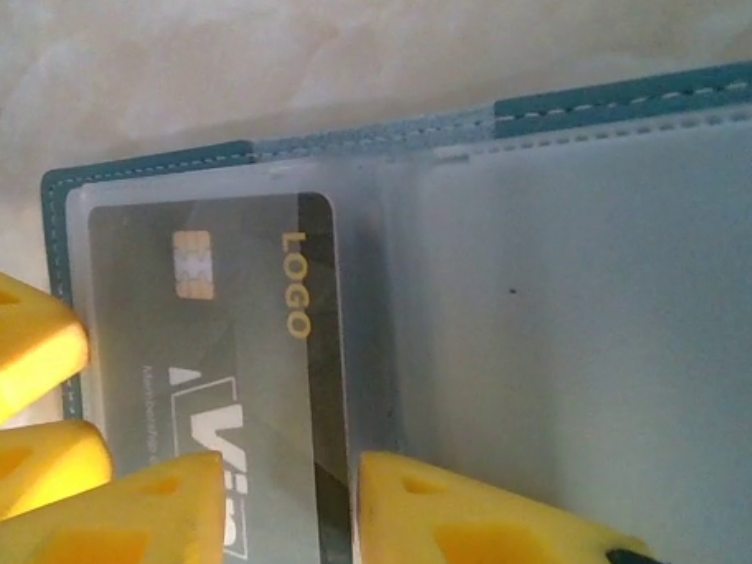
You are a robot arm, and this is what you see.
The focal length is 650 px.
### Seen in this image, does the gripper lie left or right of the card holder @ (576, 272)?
left

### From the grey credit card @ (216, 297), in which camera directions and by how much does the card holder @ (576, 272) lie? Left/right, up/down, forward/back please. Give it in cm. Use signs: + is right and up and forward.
+4.5, +0.5, -2.7

